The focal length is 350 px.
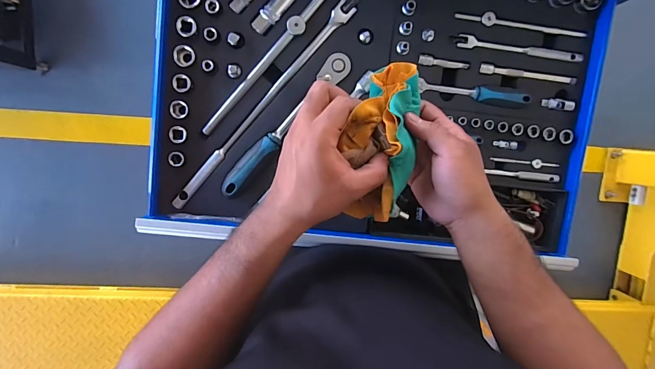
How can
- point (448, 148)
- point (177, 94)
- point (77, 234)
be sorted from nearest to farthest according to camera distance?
point (448, 148), point (177, 94), point (77, 234)

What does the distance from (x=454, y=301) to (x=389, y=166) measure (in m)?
0.150

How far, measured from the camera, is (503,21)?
481 millimetres

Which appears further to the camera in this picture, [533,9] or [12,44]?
[12,44]

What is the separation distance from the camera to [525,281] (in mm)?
337

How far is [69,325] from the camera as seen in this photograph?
3.964ft

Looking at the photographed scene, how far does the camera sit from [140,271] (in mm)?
1387

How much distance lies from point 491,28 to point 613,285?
174.7 cm

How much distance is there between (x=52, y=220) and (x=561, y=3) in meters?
1.705

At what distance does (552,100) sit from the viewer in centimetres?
50.5

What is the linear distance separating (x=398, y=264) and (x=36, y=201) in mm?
1536

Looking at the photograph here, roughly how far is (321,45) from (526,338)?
1.351 ft

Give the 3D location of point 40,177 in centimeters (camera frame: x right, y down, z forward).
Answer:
(-110.8, -2.9, 135.5)

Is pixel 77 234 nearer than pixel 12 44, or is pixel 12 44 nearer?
pixel 12 44

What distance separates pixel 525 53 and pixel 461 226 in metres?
0.298

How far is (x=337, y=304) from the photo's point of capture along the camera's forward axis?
308 millimetres

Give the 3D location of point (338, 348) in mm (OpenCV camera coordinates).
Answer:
(8, 120, 258)

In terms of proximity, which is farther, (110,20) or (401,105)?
(110,20)

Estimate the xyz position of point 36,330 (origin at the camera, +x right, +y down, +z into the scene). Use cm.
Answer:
(-101.1, 50.7, 122.0)

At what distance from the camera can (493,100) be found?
488 mm

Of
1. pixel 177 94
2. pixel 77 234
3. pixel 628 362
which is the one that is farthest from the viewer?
pixel 628 362

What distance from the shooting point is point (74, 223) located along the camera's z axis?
1.382 meters

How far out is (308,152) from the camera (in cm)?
30.8
